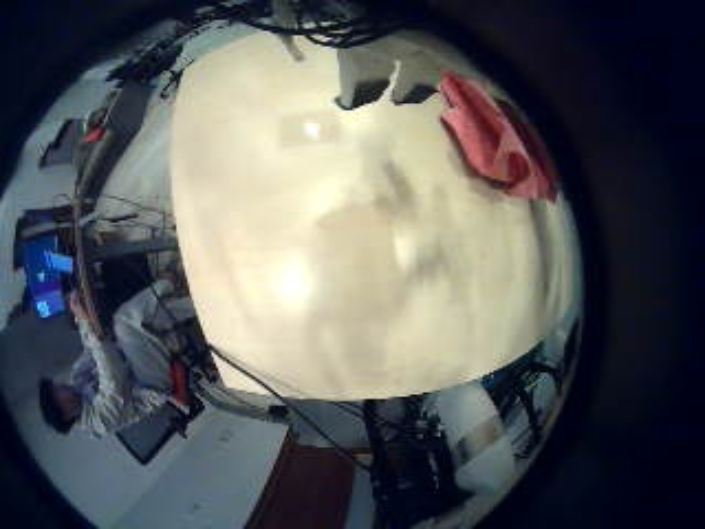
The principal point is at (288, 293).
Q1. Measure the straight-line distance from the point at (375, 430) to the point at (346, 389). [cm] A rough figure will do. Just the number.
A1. 9

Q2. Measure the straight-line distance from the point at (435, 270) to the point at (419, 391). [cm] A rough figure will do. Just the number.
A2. 17

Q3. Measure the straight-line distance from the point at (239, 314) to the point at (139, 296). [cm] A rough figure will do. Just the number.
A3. 80

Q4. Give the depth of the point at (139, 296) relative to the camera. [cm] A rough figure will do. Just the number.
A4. 65

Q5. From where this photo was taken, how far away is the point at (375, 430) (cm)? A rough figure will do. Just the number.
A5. 18

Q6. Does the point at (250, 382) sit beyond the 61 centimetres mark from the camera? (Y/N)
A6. N.

